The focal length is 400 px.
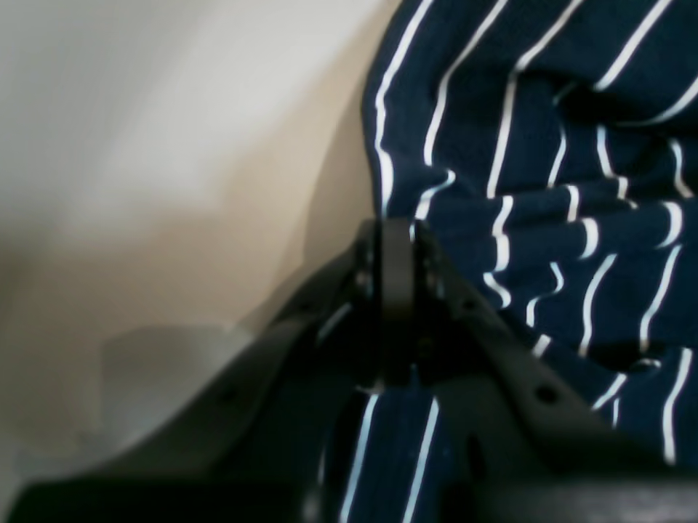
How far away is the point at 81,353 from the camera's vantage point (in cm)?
16.7

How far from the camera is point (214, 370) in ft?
0.524

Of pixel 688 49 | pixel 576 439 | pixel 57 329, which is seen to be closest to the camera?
pixel 576 439

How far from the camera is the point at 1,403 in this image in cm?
17.2

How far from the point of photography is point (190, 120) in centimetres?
15.9

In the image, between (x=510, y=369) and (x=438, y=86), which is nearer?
(x=510, y=369)

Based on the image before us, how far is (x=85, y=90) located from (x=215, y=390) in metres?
0.154

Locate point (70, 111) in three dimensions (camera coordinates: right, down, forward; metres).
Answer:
(-0.107, -0.058, 0.165)

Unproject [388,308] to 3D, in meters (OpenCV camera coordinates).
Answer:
(0.010, 0.012, 0.098)

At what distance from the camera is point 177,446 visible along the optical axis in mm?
55

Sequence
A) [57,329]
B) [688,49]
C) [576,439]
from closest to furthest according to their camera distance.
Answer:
[576,439] → [688,49] → [57,329]

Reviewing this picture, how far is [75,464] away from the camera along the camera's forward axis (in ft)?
0.550

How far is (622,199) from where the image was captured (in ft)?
0.444

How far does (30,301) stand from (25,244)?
0.074ft

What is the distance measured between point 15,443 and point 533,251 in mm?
216

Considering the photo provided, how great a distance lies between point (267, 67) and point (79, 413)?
15.5 centimetres

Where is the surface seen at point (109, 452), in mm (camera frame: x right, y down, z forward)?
(-94, 76, 166)

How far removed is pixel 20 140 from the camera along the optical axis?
16.8 cm

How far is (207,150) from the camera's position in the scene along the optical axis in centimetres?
15.8

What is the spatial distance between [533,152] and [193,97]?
12.9cm

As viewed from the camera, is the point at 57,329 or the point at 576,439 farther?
the point at 57,329

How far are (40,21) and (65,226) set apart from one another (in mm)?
81
